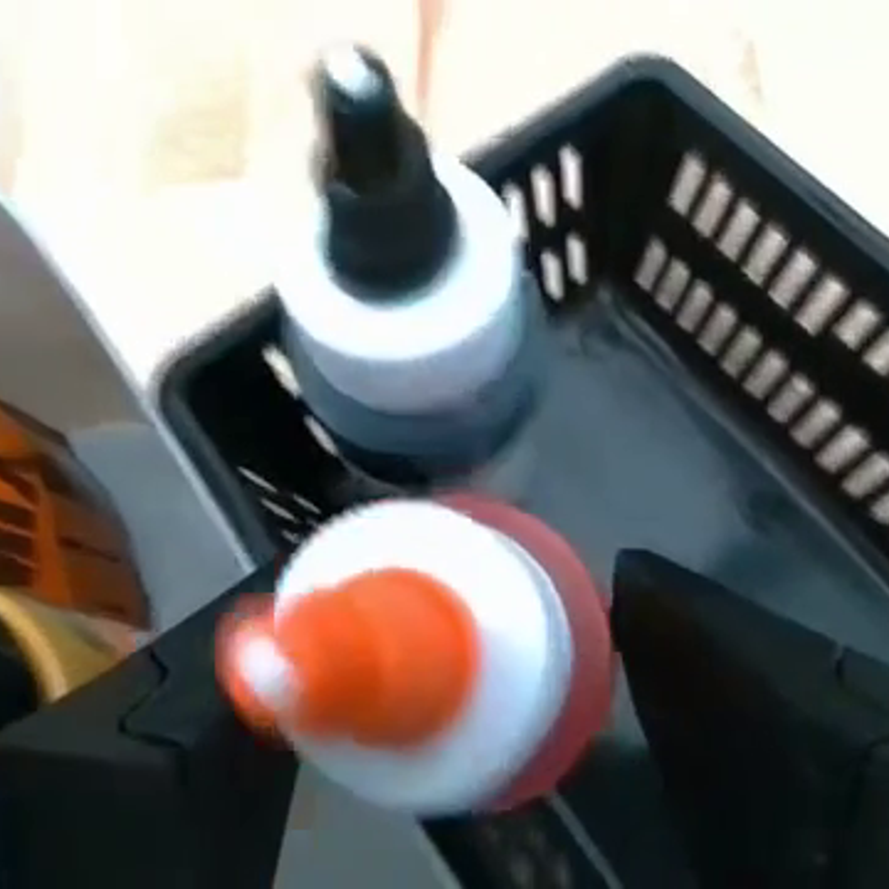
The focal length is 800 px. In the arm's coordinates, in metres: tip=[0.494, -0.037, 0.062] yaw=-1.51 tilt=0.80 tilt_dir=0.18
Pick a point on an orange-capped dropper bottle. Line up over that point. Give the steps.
Orange-capped dropper bottle: pixel (418, 663)
Where the gripper would land: (487, 669)
Offset right in the image ≈ -0.002 m
Offset up in the image ≈ -0.019 m
Image right, in the arm's axes = (cos(yaw), sin(yaw)) = (cos(-1.51), sin(-1.51)) = (0.061, -0.998)
Image up, in the arm's axes = (-sin(yaw), cos(yaw)) = (0.998, 0.061)
Move = offset right × image right + offset up × image up = -0.002 × (0.061, -0.998) + (-0.019) × (0.998, 0.061) = (-0.019, 0.001) m
Goal = tip + move = (0.494, -0.037) + (-0.019, 0.001) = (0.475, -0.036) m
Length of the move = √((-0.019)² + 0.001²) = 0.019 m
Lined up already (within 0.02 m)? 0.019 < 0.02, so yes
